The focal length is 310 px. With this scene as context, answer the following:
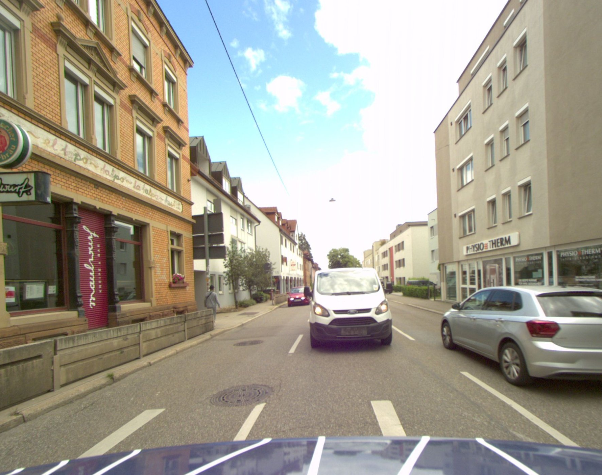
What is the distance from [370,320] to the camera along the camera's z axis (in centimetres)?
674

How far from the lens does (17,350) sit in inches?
234

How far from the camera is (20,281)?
7.71m

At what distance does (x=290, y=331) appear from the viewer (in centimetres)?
1115

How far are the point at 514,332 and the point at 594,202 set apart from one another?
24.0 feet

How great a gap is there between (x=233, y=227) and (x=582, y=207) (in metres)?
22.8

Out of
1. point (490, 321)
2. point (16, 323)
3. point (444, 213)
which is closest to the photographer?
point (490, 321)

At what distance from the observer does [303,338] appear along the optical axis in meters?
9.46

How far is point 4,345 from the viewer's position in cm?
578

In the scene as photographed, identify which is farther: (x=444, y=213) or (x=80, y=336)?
(x=444, y=213)

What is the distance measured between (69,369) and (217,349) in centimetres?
404

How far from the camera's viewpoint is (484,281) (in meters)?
14.8

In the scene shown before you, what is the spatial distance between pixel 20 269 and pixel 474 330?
10.1 metres

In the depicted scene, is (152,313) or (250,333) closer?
(152,313)

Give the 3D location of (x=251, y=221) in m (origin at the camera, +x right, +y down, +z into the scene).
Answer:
(-4.95, -1.42, 32.56)

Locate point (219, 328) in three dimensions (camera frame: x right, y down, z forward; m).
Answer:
(-3.38, 3.84, 12.72)

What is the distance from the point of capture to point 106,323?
28.1 feet

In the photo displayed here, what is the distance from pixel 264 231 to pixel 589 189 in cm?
3624

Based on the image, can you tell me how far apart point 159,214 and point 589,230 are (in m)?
13.7

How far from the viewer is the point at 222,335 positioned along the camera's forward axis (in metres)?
10.9

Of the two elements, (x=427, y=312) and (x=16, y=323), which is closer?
(x=16, y=323)

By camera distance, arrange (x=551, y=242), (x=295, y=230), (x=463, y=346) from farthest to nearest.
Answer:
(x=295, y=230)
(x=551, y=242)
(x=463, y=346)

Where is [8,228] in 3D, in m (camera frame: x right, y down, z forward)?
(-5.68, -0.12, 6.54)
